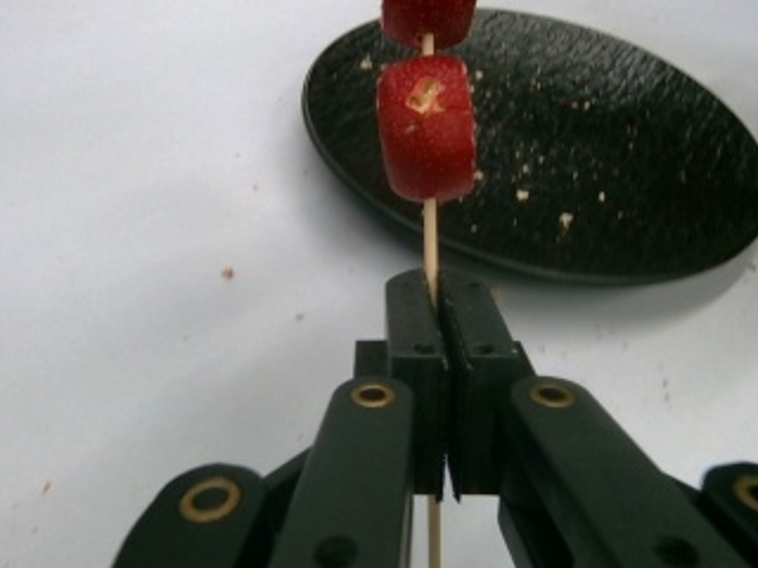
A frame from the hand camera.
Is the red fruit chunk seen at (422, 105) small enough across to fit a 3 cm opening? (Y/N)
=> Y.
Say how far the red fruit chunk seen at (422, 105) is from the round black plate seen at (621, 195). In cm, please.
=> 16 cm.
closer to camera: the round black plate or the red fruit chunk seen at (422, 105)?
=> The red fruit chunk.
